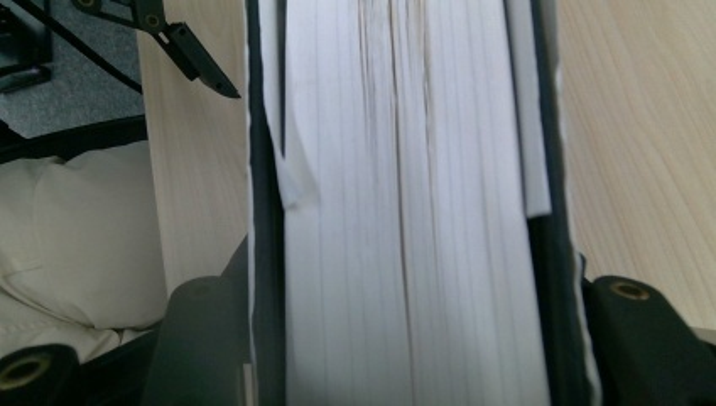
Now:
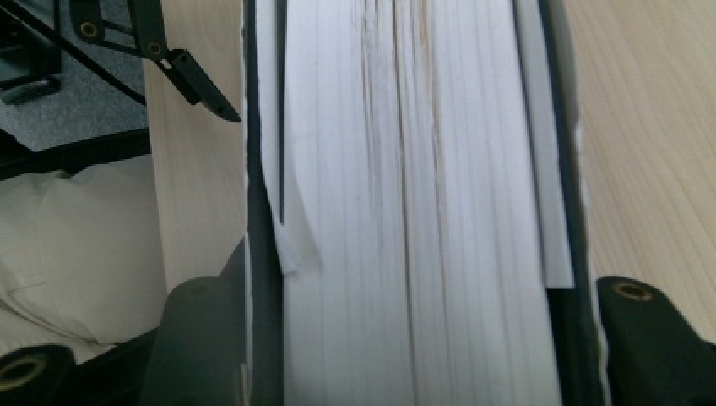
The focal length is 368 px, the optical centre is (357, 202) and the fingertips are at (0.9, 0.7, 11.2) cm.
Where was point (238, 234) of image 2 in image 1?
[238, 229]
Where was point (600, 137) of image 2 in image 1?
[590, 121]
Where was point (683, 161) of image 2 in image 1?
[671, 146]
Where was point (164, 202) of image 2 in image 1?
[161, 188]
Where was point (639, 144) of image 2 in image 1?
[628, 129]
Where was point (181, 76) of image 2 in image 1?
[179, 50]
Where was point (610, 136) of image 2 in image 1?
[600, 120]
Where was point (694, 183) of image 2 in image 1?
[682, 168]
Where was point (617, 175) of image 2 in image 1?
[606, 158]
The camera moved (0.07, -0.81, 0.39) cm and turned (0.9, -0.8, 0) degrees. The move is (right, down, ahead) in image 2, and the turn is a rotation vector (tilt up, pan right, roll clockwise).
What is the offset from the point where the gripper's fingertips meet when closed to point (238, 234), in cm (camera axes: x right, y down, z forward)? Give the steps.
Match in image 1: (238, 229)
Lens distortion: small
Without the rotation = (238, 229) rotated by (-0.9, 0.8, 0) degrees = (244, 235)
Disparity in x = 244 - 238 = 6 px, too small to triangulate
Depth by eye ≈ 26.4 cm
Right of the camera = (x - centre x) * depth / focal length = (238 - 357) * 26.4 / 368 = -8.5 cm
Down from the camera = (y - centre y) * depth / focal length = (234 - 202) * 26.4 / 368 = 2.3 cm
From the fingertips = (right, down, depth) - fingertips = (-8.5, 2.3, 26.4) - (0.9, 0.7, 11.2) = (-9.4, 1.6, 15.2) cm
Would closing now pinch that exact spot? no
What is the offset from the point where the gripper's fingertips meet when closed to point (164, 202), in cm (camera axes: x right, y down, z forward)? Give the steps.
Match in image 1: (161, 188)
Lens distortion: small
Without the rotation = (161, 188) rotated by (-0.9, 0.8, 0) degrees = (168, 194)
Disparity in y = 194 - 202 = -8 px, too small to triangulate
Depth by eye ≈ 27.1 cm
Right of the camera = (x - centre x) * depth / focal length = (164 - 357) * 27.1 / 368 = -14.2 cm
Down from the camera = (y - centre y) * depth / focal length = (202 - 202) * 27.1 / 368 = 0.0 cm
From the fingertips = (right, down, depth) - fingertips = (-14.2, 0.0, 27.1) - (0.9, 0.7, 11.2) = (-15.1, -0.7, 15.9) cm
Would closing now pinch that exact spot? no
